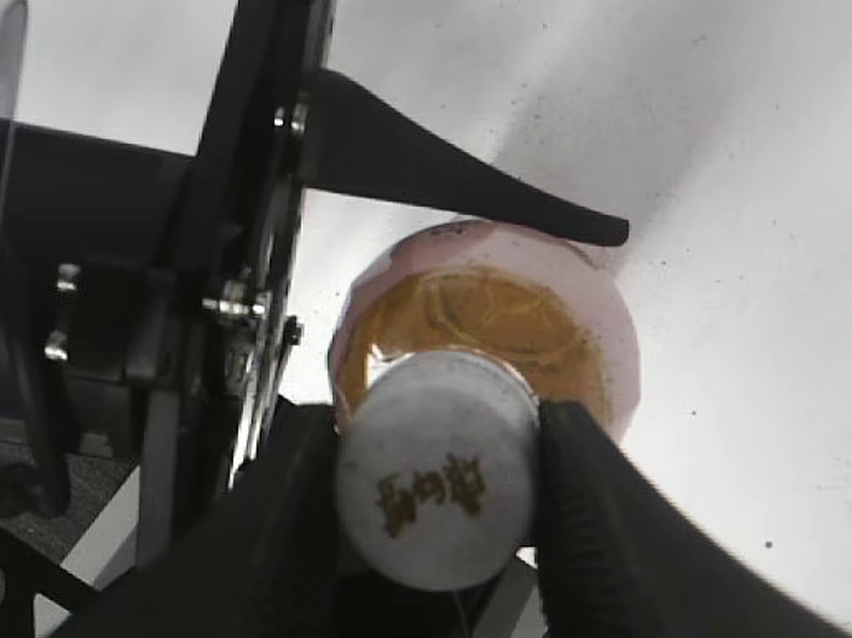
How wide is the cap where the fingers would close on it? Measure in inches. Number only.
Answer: 1.0
